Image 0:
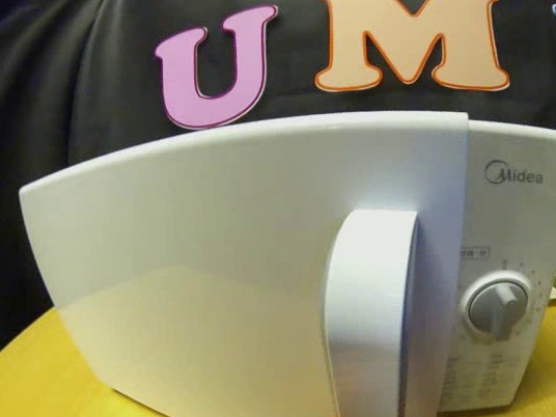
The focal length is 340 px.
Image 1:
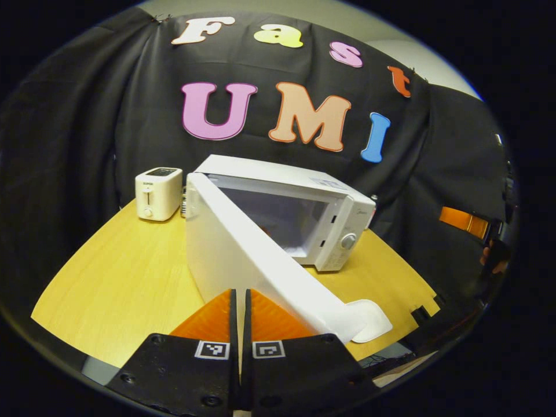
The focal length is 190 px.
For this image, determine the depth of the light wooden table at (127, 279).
The scene depth at the light wooden table at (127, 279) is 10.3 inches.
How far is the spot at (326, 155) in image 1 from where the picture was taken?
In camera coordinates, the spot at (326, 155) in image 1 has a depth of 29.7 inches.
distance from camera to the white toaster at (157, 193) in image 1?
The scene depth at the white toaster at (157, 193) in image 1 is 18.3 inches.
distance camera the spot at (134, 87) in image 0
The distance between the lens and the spot at (134, 87) in image 0 is 28.5 inches.
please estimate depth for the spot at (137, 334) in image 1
The spot at (137, 334) in image 1 is at a depth of 6.4 inches.
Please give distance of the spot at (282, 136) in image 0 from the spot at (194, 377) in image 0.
The distance from the spot at (282, 136) in image 0 to the spot at (194, 377) in image 0 is 6.0 inches.
